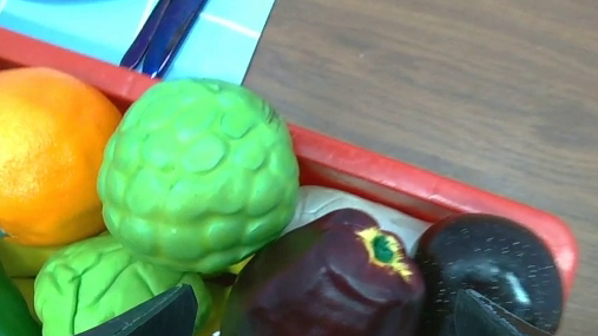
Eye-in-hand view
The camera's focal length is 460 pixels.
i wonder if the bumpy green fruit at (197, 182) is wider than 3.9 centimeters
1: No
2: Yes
2
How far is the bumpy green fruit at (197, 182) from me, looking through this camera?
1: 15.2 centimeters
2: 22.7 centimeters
1
